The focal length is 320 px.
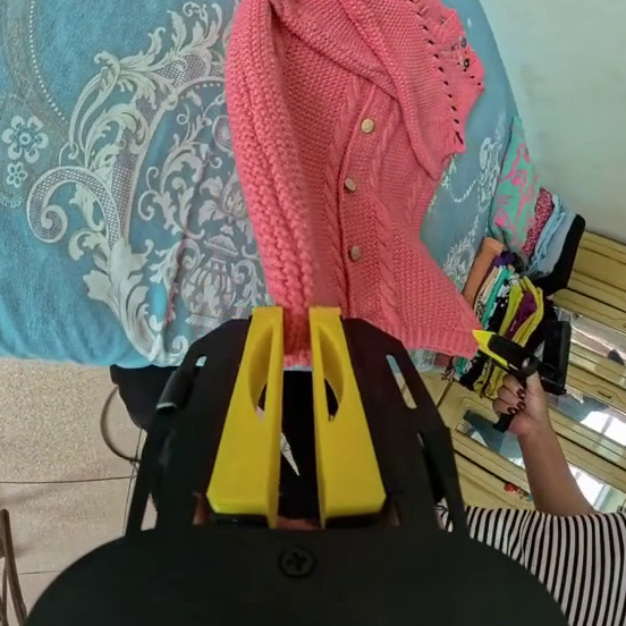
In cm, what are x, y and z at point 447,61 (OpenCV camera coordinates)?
(24.6, -44.8, 43.8)

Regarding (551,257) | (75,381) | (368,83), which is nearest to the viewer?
(368,83)

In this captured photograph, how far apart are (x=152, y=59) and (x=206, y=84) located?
0.191 ft

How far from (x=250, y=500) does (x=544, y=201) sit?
1.534 meters

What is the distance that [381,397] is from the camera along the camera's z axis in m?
0.086

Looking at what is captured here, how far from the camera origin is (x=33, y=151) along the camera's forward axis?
164 mm

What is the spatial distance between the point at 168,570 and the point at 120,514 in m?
1.325

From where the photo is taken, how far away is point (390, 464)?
0.069m

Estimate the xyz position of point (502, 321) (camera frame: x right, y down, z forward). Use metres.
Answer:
(0.550, 0.022, 0.829)

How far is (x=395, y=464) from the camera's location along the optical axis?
0.226 feet

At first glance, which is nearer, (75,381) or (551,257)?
(75,381)

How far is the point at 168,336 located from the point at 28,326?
0.139 metres

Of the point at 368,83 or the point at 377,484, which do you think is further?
the point at 368,83

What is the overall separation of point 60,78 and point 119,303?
8.05 inches

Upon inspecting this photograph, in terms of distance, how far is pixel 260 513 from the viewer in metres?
0.060

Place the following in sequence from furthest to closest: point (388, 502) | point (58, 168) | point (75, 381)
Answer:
point (75, 381), point (58, 168), point (388, 502)

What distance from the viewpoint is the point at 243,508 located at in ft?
0.196

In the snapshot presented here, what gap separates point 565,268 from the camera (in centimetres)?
109.5

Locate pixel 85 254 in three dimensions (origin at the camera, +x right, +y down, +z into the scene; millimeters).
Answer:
(-193, -51, 226)

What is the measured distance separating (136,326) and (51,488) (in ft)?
3.150

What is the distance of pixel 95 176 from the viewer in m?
0.209

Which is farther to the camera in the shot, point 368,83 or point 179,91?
point 368,83

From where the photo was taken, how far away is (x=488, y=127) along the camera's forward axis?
705 mm
